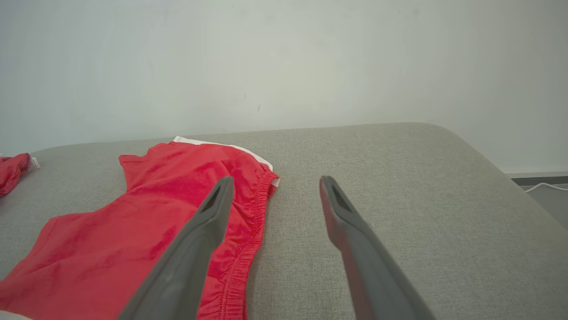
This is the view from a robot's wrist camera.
- pixel (311, 191) z-depth: 301 mm.
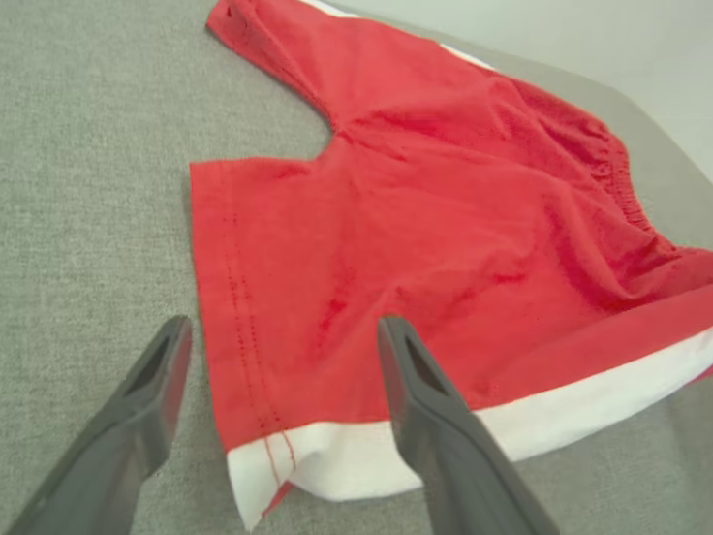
- the garment near (436, 228) z-depth: 244 mm.
